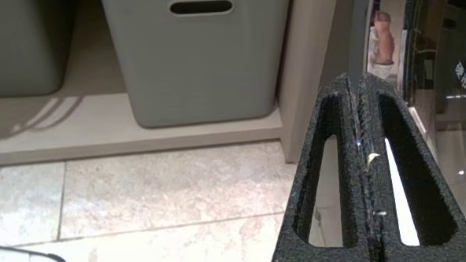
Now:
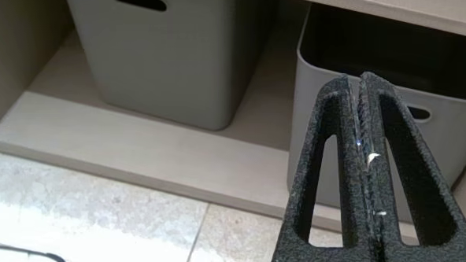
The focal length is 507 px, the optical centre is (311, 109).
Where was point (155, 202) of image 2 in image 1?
[8, 177]
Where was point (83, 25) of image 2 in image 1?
out of view
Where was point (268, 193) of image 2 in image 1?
[120, 132]
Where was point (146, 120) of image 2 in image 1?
out of view
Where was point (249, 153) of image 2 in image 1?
[90, 105]
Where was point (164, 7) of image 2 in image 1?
out of view
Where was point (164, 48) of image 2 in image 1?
out of view
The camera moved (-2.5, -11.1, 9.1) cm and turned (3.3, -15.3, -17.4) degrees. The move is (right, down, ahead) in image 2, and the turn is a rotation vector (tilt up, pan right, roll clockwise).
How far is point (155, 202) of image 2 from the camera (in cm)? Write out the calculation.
Match in image 1: (8, 177)
Lens distortion: small
Corrected for the turn = (8, 177) rotated by (-3.3, 15.3, 17.4) degrees = (158, 132)
Parallax in y = 132 − 202 = -70 px
Pixels from centre = 132 − 109 = 23 px
Depth = (focal length × move down − pixels from centre × move ahead) / parallax = (507 × (-11.1) − 23 × 9.1) / (-70) = (-5627.7 − 209.3) / (-70) = -5837 / (-70) = 83.4 cm
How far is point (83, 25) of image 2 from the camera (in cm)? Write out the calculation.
Match in image 1: out of view, so can't triangulate
Depth by eye ≈ 75.6 cm
